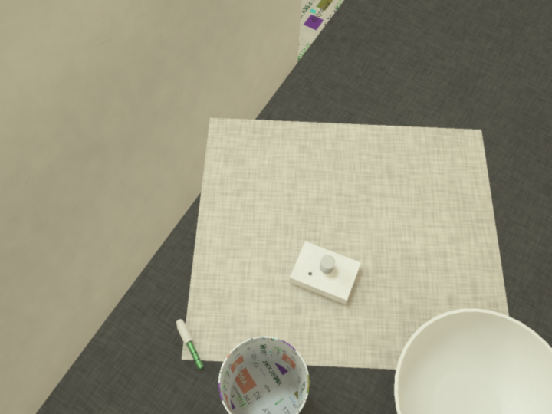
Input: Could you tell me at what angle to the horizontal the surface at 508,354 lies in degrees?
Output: 50
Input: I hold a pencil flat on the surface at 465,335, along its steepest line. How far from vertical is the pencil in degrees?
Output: 37
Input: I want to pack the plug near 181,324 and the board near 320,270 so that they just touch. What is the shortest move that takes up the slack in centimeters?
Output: 11.8
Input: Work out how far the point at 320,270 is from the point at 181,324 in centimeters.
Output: 15.6
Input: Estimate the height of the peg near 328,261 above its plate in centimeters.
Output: 1.6
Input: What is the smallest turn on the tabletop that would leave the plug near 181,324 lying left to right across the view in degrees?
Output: 62
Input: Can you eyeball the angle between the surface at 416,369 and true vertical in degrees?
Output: 43
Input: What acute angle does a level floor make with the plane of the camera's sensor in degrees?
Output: 27
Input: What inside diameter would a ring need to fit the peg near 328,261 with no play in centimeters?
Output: 1.6
